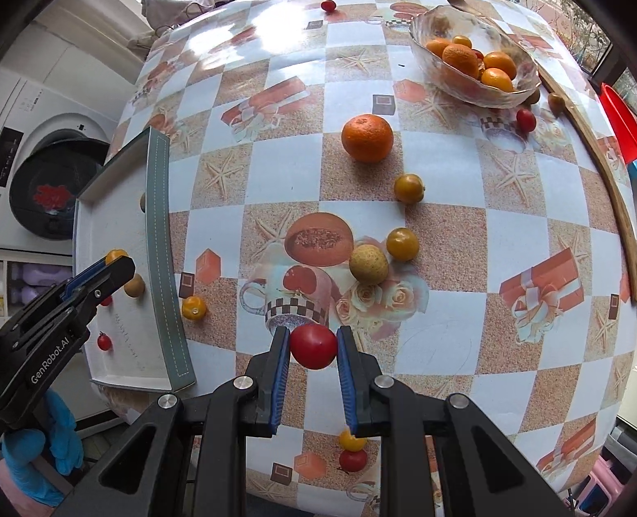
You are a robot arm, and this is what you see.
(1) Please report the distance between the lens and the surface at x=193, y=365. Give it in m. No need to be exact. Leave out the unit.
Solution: 0.21
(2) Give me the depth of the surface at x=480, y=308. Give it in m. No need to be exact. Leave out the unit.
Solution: 0.16
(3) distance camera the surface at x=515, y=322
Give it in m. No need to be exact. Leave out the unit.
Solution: 0.15
